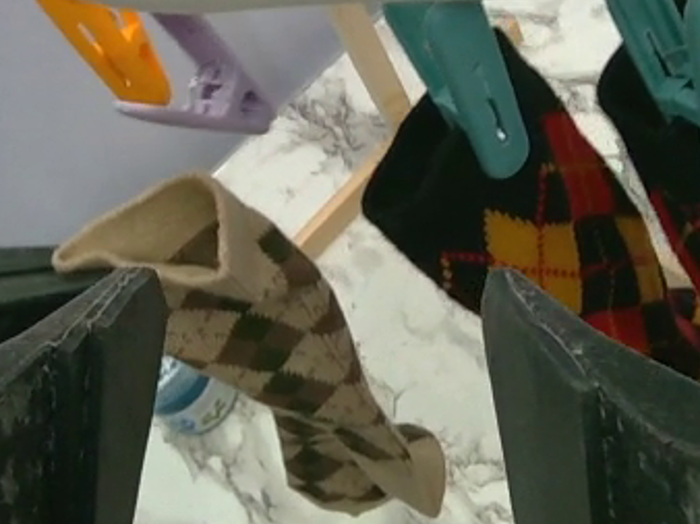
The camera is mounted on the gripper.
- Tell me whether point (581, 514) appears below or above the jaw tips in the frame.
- Below
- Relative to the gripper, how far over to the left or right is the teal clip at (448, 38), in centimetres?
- Right by 2.7cm
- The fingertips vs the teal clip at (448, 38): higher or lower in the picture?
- Lower
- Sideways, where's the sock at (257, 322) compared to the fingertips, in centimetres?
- Left by 2.3cm
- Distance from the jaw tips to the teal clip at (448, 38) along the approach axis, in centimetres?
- 5.2cm
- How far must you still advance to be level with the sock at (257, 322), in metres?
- 0.050m
